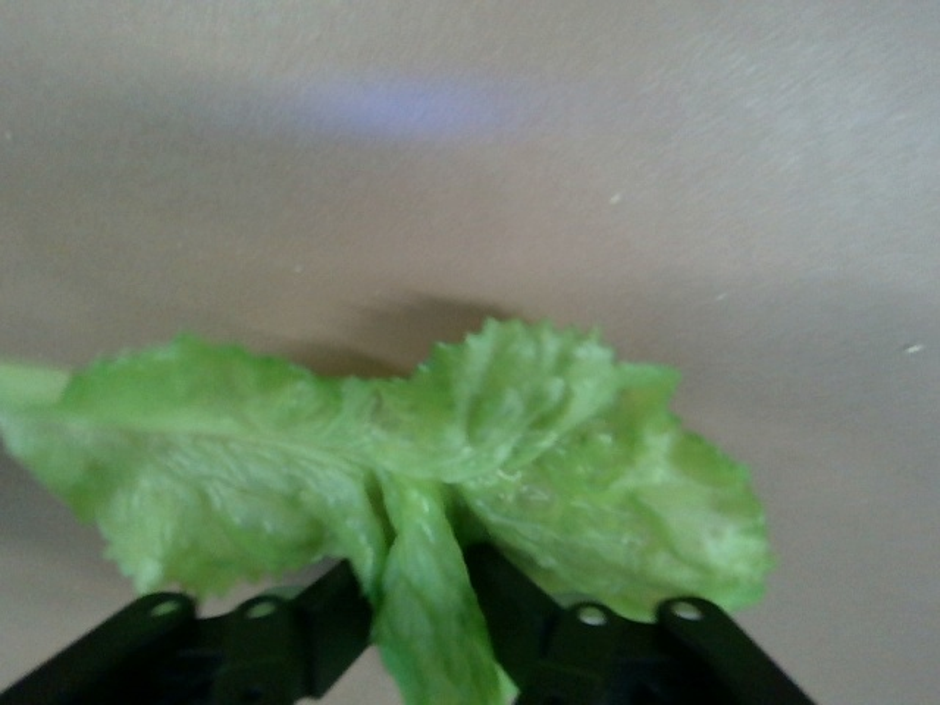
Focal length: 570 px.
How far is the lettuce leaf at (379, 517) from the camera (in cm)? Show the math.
Real span ≈ 13.6 cm
Endpoints: (101, 532), (755, 498)
Span in the image = √((755 - 101)² + (532 - 498)²) = 655 px
Distance from the camera = focal length × real span / span in the image = 570 × 13.6 / 655 = 11.8 cm
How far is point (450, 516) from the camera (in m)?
0.122
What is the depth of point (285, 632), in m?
0.093
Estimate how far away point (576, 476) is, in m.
0.118
